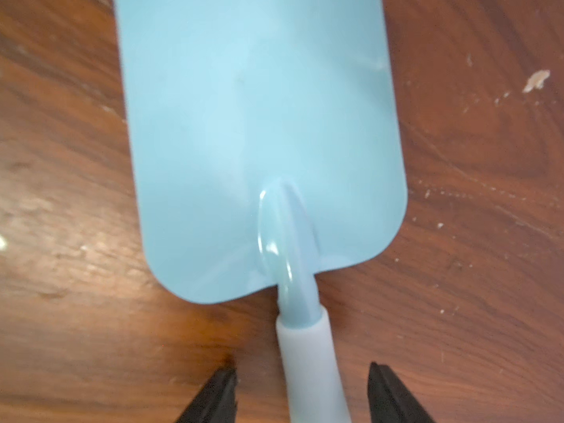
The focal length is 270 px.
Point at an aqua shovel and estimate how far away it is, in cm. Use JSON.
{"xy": [254, 136], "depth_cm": 6.8}
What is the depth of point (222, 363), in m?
0.096
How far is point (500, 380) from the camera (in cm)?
15.7
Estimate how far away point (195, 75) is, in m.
0.063
